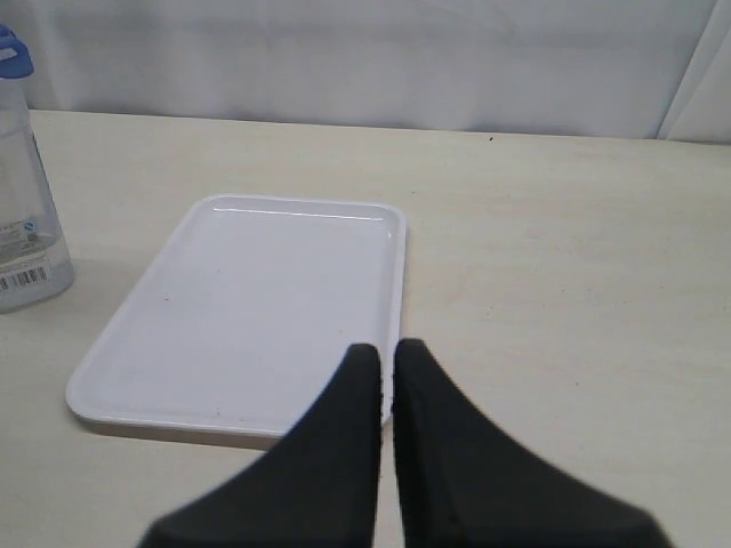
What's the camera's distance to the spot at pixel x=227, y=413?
34.8 cm.
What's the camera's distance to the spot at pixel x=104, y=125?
72.6 cm.
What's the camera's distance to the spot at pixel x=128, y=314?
41.5 cm.
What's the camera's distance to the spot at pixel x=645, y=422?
35.3 cm.
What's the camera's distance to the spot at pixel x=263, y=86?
74.0 cm.
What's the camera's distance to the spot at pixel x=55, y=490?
30.6 cm.
